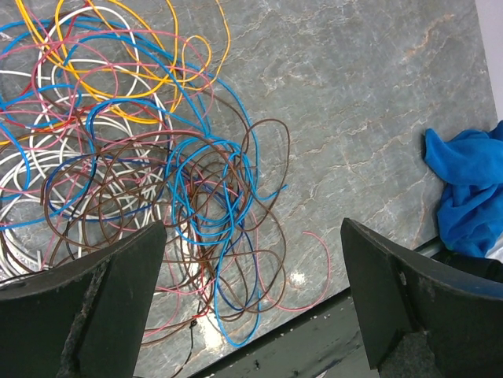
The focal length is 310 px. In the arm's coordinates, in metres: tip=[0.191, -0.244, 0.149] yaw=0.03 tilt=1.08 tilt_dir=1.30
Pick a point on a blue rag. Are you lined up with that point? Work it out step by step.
Blue rag: pixel (467, 161)
Going straight down, the gripper lands at: (180, 227)
Offset right in the image ≈ 0.411 m
Offset up in the image ≈ 0.094 m
Image right, in the arm's axes = (cos(yaw), sin(yaw)) = (cos(0.03), sin(0.03)) = (1.000, 0.030)
Image up, in the arm's axes = (-sin(yaw), cos(yaw)) = (-0.030, 1.000)
Move = offset right * image right + offset up * image up = 0.411 * (1.000, 0.030) + 0.094 * (-0.030, 1.000) = (0.408, 0.106) m
New position = tip + move = (0.191, -0.244) + (0.408, 0.106) = (0.599, -0.138) m
Length of the move = sqrt(0.408^2 + 0.106^2) = 0.422 m
Lined up (within 0.02 m)? 0.422 >= 0.02, so no
